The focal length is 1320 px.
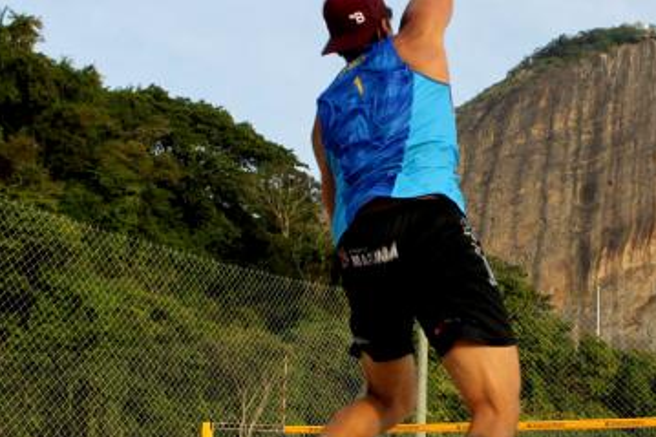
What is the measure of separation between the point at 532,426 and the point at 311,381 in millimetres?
3443

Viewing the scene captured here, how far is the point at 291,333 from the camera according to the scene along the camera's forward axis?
15.2 m

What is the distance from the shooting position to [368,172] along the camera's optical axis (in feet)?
8.82

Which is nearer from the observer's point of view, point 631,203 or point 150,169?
point 150,169

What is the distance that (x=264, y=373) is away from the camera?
51.3ft

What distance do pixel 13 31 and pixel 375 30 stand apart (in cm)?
3370

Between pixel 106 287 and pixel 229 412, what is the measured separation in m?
2.22

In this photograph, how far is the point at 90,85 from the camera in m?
37.1

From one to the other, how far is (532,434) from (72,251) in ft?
24.4

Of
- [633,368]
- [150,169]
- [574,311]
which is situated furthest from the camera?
[574,311]

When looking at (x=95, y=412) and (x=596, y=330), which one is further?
(x=596, y=330)

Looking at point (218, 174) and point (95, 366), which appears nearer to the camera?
point (95, 366)

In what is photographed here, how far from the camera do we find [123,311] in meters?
15.4

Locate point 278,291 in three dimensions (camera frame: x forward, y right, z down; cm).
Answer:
(1486, -54, 81)

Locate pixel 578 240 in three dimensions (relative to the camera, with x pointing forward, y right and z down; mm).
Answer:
(66782, 12740, 1078)

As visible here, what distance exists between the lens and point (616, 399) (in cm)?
2517

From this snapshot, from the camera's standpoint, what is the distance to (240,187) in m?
37.7

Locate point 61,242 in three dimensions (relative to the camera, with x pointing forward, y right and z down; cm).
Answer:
(1513, -293, 28)

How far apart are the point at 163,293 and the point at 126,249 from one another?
621mm

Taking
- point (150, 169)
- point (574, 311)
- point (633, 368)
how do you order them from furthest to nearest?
point (574, 311) > point (150, 169) > point (633, 368)

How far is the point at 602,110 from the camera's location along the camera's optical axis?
7421cm

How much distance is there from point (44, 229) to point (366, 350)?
1187 cm

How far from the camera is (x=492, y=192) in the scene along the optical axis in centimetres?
7097
